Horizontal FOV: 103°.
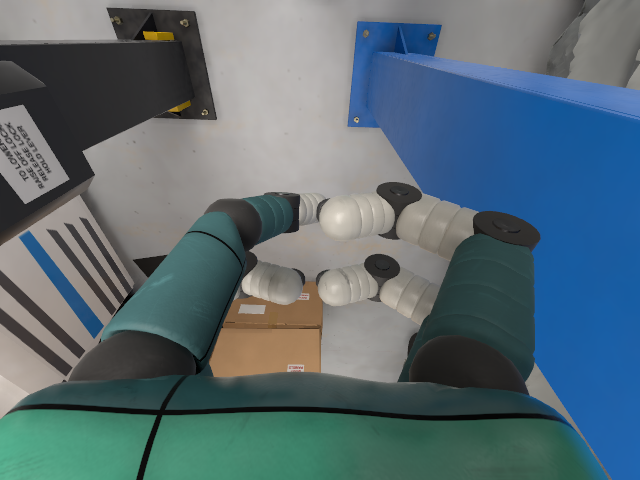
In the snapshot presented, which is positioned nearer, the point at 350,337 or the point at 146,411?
the point at 146,411

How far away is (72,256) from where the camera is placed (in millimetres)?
1433

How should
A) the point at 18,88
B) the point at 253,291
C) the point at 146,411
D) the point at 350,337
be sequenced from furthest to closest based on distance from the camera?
the point at 350,337 → the point at 18,88 → the point at 253,291 → the point at 146,411

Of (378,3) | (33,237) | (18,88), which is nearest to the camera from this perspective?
(18,88)

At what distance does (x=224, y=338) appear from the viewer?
170.0 cm

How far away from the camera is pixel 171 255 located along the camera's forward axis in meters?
0.06

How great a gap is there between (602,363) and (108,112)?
1.10m

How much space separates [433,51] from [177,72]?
1122 mm

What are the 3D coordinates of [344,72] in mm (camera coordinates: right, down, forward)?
(115, -788, 1196)

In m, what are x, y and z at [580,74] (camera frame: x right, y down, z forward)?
(0.843, -0.535, 0.823)

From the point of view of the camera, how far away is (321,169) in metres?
1.49

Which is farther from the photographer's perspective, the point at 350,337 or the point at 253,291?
the point at 350,337

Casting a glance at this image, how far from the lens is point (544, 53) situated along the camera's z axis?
1.15 metres

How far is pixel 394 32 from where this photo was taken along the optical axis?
1093 mm

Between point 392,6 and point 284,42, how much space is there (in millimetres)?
473

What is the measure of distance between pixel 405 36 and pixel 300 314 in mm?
1670

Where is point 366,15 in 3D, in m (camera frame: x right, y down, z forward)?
(0.196, -0.945, 1.071)

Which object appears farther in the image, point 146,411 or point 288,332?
point 288,332

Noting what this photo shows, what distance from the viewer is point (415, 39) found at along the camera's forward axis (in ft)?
3.63

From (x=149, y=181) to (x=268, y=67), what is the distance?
3.219 ft

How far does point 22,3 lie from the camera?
1051 millimetres

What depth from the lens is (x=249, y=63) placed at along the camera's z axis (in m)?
1.18

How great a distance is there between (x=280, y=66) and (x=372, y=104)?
0.47 m
